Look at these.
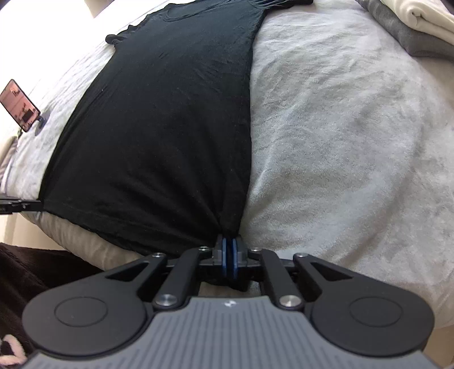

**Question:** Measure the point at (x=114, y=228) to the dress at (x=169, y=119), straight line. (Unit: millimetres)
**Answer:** 126

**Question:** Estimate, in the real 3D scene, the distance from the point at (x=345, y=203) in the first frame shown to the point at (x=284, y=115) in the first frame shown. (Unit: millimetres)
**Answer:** 95

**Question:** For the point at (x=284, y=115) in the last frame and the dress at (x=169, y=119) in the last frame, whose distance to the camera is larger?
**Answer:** dress at (x=169, y=119) in the last frame

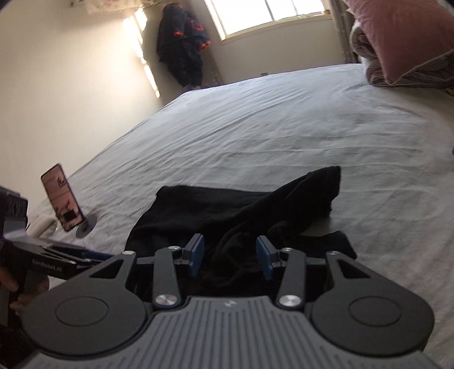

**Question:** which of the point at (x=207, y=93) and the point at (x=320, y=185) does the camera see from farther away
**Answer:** point at (x=207, y=93)

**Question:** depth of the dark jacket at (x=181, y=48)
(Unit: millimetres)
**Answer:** 1996

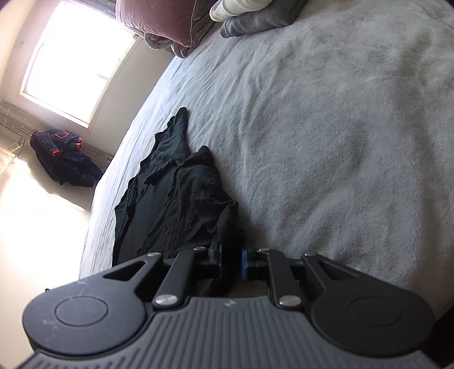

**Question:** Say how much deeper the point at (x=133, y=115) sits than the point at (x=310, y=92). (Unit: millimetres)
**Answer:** 2267

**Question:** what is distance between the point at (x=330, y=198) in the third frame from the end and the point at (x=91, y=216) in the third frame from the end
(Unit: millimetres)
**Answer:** 235

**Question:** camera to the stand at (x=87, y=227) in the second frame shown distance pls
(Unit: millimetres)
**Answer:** 461

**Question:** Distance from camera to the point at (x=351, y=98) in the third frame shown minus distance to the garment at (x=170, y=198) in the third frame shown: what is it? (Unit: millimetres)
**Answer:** -133

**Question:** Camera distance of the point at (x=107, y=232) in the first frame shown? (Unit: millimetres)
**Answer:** 184

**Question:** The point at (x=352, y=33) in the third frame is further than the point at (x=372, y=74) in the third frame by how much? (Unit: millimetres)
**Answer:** 21

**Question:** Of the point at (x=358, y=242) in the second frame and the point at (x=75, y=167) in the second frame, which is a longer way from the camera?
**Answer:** point at (x=75, y=167) in the second frame

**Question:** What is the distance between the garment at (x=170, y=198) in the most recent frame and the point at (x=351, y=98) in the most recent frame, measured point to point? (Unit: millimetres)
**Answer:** 211

